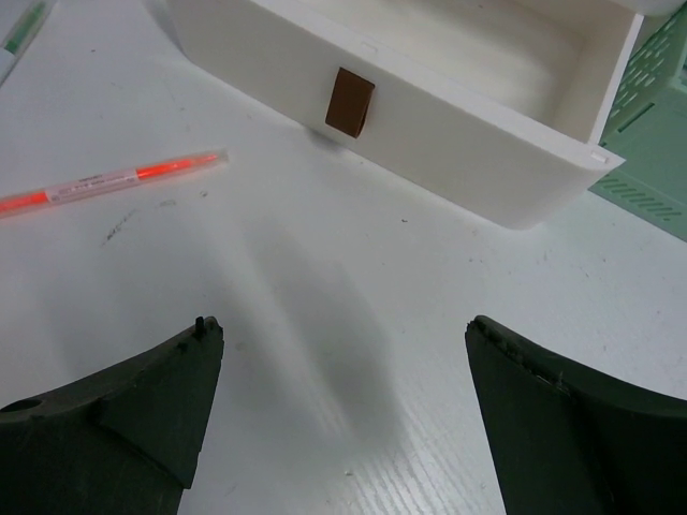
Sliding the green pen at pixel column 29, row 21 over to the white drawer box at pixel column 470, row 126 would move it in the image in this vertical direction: down.
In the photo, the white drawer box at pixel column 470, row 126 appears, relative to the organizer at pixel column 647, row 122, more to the left.
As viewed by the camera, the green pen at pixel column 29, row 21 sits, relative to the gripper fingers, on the left.
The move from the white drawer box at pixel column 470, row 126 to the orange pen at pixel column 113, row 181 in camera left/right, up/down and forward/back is 19.3 cm left, 2.0 cm down and 3.4 cm forward.
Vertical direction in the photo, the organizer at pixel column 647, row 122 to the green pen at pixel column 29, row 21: up.
